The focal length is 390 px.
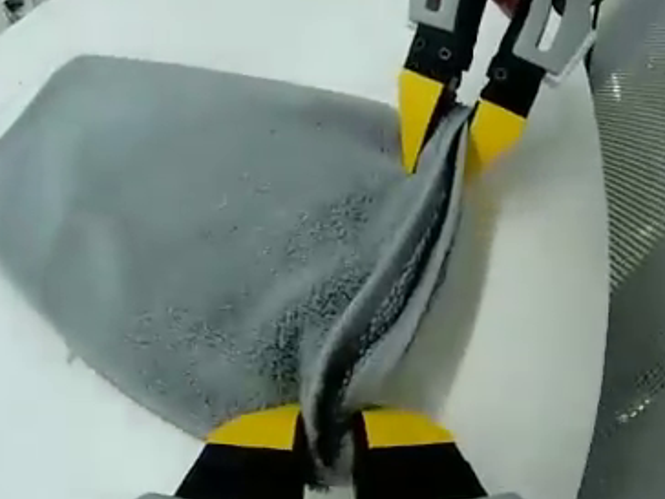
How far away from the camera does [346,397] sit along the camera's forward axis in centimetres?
11.2

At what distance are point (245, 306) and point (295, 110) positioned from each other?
11.5 centimetres

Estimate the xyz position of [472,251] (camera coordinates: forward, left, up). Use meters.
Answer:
(0.161, -0.060, -0.001)

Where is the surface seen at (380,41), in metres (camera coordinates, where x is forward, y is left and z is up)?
(0.271, -0.037, 0.162)

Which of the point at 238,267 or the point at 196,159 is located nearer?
the point at 238,267

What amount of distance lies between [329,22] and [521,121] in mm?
222

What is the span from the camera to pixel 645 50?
0.192m

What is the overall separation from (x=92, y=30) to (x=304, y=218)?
0.492m

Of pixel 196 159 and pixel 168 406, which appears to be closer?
pixel 168 406

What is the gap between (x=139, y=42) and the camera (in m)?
0.328

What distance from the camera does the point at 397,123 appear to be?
0.198 meters

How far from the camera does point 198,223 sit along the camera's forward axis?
0.546 feet

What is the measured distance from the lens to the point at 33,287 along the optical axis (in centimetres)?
15.7

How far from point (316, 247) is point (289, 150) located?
59 millimetres

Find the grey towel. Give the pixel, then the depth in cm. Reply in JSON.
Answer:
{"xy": [174, 236], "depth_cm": 16.3}

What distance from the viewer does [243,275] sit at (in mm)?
151

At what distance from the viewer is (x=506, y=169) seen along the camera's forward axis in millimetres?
187

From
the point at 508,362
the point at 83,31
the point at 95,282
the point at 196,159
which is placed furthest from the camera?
the point at 83,31
